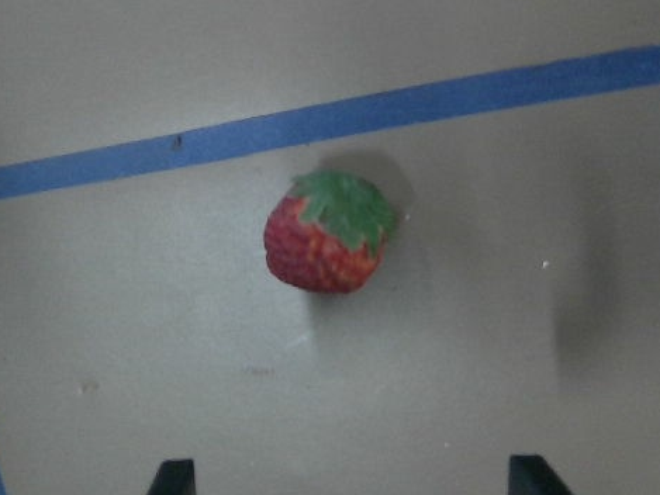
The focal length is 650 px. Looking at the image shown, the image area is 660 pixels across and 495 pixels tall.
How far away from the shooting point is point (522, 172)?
0.581 feet

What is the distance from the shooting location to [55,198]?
0.651ft

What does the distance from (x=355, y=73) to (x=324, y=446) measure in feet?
0.376

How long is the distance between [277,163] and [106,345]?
84mm

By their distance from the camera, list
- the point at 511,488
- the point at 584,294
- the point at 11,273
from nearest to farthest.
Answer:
the point at 511,488, the point at 584,294, the point at 11,273

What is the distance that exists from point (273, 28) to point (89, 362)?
0.122 metres

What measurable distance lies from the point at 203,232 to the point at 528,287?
0.311 feet

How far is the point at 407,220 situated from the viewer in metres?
0.185

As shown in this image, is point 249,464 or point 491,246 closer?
point 491,246

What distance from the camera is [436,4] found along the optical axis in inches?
6.65

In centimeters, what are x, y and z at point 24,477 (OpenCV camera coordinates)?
(-10.9, 8.2, 22.8)

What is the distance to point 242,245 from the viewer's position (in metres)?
0.194

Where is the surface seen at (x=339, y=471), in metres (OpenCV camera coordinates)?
(0.003, 0.072, 0.209)

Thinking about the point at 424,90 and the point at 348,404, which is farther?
the point at 348,404

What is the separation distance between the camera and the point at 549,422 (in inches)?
7.67

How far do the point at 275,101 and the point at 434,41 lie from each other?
4.5 cm

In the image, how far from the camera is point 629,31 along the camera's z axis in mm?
165

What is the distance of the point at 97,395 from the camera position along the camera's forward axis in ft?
0.705

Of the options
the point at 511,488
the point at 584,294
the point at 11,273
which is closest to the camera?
the point at 511,488

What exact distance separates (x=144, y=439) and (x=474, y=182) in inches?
5.36

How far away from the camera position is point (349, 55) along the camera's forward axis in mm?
175

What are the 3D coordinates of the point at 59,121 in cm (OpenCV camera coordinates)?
(-8.1, -3.8, 19.2)

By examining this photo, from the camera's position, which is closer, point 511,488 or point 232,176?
point 511,488
